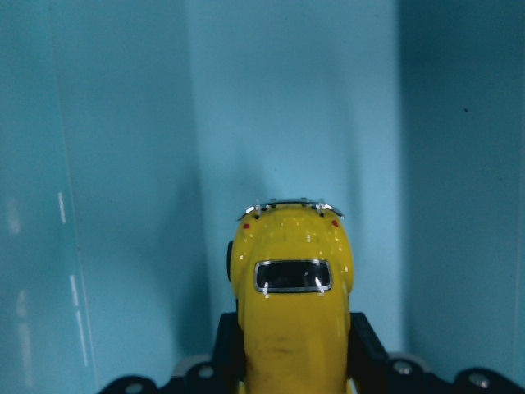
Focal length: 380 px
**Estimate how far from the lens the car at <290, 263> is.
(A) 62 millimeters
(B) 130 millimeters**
B

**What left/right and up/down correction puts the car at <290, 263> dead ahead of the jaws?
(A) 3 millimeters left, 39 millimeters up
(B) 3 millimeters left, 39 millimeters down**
A

